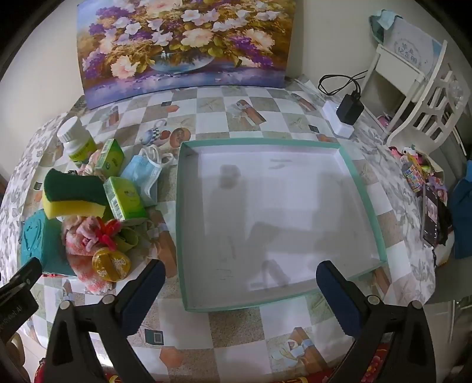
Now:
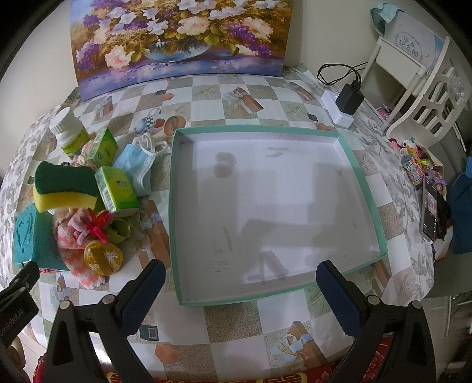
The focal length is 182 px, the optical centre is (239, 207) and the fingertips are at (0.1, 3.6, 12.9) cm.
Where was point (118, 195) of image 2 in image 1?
[126, 204]
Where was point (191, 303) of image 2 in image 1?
[197, 309]
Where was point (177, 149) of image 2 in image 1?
[182, 161]
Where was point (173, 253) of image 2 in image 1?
[179, 261]
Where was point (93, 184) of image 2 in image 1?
[102, 194]
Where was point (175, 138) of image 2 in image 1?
[180, 150]
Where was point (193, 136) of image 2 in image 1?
[198, 149]
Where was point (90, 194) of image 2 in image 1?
[98, 203]
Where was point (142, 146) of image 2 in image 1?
[149, 158]
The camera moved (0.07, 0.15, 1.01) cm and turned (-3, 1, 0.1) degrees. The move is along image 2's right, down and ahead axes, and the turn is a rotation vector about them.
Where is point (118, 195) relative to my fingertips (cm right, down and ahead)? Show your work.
Same point in image 1: (126, 204)
Lens distortion: too large to triangulate
Depth ≈ 17.7 cm
Right of the camera ≈ -14.1 cm
Down from the camera ≈ -1.5 cm
From the fingertips = (right, down, depth) - fingertips = (-14.1, -1.5, 17.7) - (0.1, 3.6, 12.9) = (-14.2, -5.1, 4.8) cm
Between the fingers? no
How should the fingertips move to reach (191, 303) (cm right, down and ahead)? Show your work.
Same point in image 1: (197, 309)
Lens distortion: too large to triangulate
Depth ≈ 16.3 cm
Right of the camera ≈ -4.8 cm
Down from the camera ≈ 9.8 cm
From the fingertips = (right, down, depth) - fingertips = (-4.8, 9.8, 16.3) - (0.1, 3.6, 12.9) = (-4.9, 6.2, 3.4) cm
Between the fingers? no
